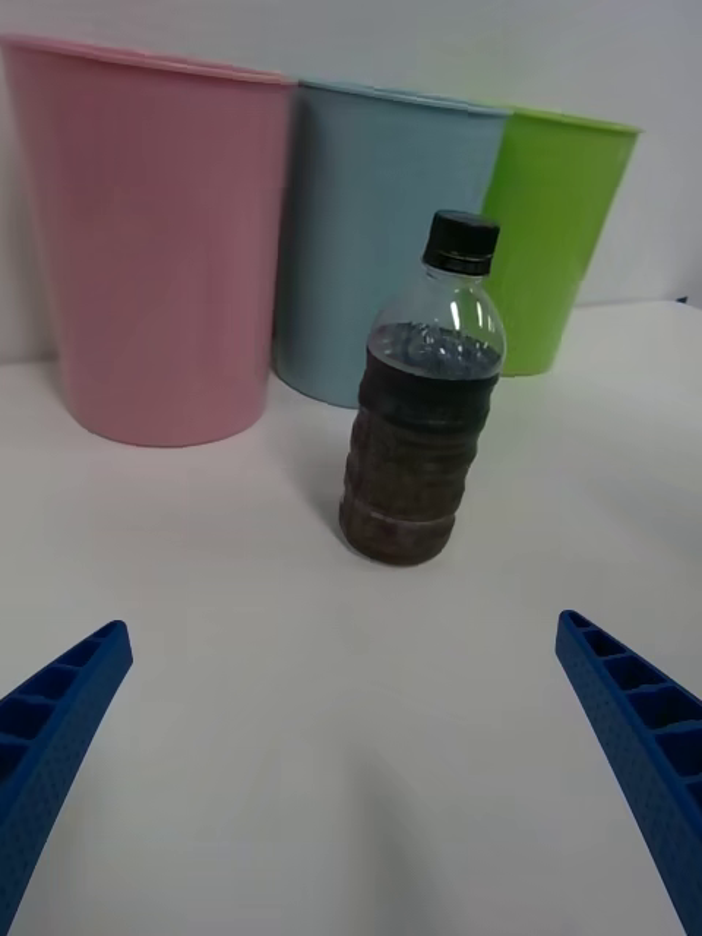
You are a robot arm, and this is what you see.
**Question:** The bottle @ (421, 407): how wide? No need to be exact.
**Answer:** 6 centimetres.

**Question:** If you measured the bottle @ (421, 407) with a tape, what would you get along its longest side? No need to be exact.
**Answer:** 18 centimetres.

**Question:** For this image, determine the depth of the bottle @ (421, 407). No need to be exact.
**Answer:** 27 centimetres.

